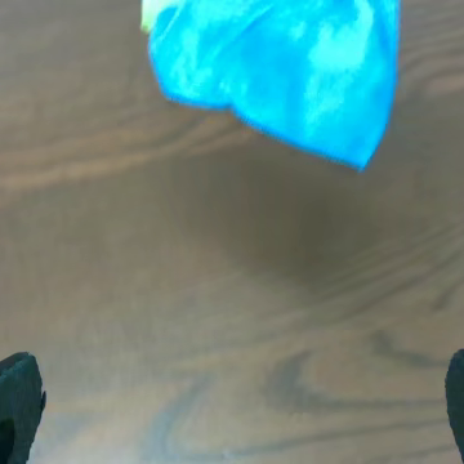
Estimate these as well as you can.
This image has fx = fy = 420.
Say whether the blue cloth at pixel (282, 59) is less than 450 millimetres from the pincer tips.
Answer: yes
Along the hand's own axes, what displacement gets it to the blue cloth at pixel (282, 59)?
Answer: right: 38 millimetres, up: 55 millimetres, forward: 324 millimetres
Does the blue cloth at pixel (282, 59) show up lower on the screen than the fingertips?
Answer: no
